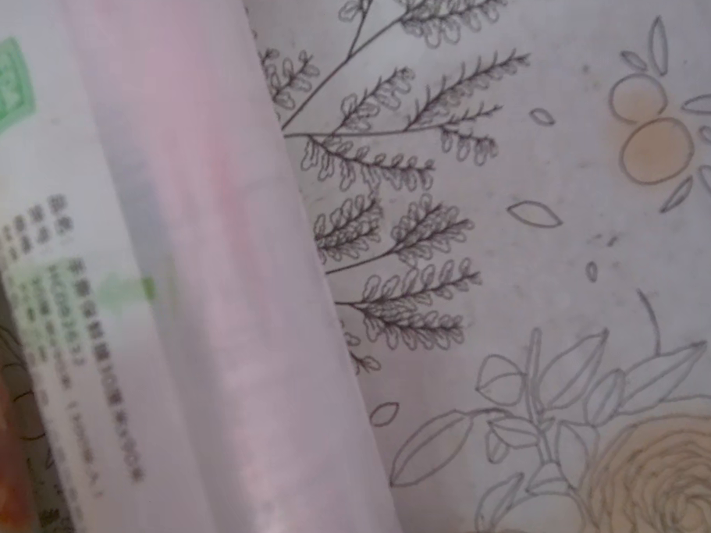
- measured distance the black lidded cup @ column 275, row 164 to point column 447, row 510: Not in the image.
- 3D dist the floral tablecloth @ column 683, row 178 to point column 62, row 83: 11 cm.
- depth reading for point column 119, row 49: 7 cm.
